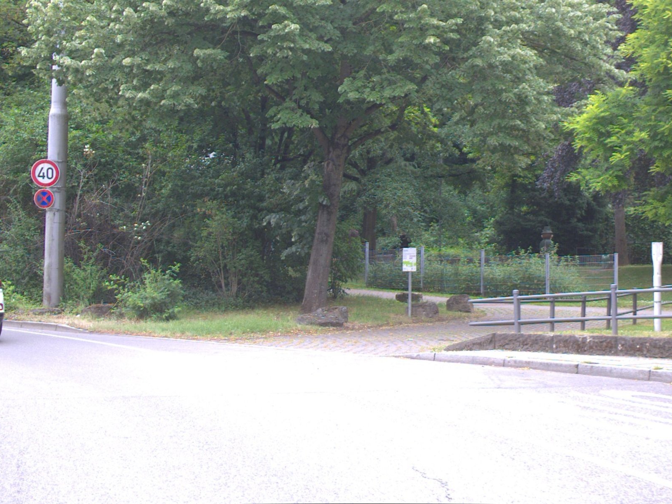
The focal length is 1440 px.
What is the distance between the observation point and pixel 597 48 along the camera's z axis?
28.8 meters

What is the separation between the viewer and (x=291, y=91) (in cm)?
3038

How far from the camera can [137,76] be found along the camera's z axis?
26.6 metres

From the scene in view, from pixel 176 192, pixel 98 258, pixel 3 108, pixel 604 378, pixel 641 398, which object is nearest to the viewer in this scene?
pixel 641 398

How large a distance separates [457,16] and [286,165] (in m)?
11.0

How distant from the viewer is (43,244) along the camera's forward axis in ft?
107

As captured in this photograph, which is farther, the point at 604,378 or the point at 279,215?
the point at 279,215

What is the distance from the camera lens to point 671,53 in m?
23.7

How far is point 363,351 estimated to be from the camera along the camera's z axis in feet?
72.2

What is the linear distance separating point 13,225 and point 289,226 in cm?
672

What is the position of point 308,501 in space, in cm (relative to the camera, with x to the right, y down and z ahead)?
(-16, 148, 859)

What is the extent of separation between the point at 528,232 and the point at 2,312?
3950 centimetres

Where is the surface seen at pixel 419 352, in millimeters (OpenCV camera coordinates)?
(1263, 1504, 21725)

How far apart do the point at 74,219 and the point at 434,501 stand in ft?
75.2

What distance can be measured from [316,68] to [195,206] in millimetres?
7399

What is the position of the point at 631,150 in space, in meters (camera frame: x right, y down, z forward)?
(4.91, -1.68, 23.85)

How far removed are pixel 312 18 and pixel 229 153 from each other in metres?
12.9

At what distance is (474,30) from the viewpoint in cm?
2786

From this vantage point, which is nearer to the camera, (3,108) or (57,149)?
(57,149)

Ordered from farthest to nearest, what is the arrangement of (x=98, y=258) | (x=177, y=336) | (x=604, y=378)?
(x=98, y=258) > (x=177, y=336) > (x=604, y=378)

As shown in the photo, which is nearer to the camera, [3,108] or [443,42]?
[443,42]

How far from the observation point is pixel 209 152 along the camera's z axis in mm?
35261

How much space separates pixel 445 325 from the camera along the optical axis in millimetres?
29249
